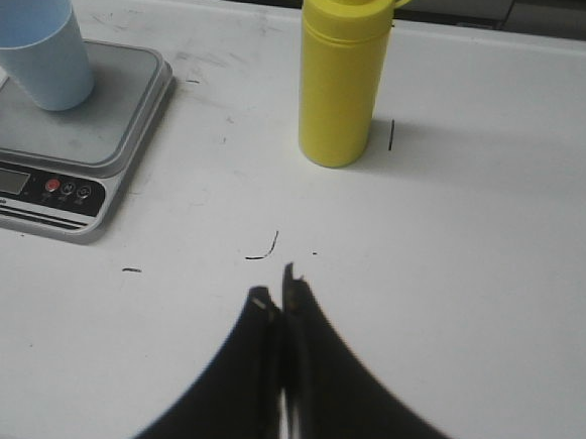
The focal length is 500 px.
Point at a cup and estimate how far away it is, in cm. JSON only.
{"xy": [28, 29], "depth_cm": 42.2}
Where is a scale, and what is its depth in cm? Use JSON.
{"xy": [42, 173], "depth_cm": 42.5}
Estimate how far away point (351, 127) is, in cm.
40.2
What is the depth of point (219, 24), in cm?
56.2
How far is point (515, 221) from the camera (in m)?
0.414
